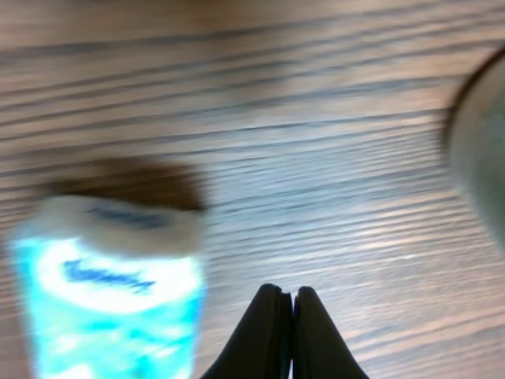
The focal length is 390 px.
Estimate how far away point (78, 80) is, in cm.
10.7
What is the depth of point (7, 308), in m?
0.155
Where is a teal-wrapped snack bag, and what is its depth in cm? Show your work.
Position in the image: (105, 254)
Edge pixels: (19, 289), (203, 289)
Size in the image = 203 - 19 = 184 px
Physical size ≈ 5.5 cm
Depth = focal length × physical size / size in the image = 390 × 5.5 / 184 = 11.7 cm
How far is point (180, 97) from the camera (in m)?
0.112
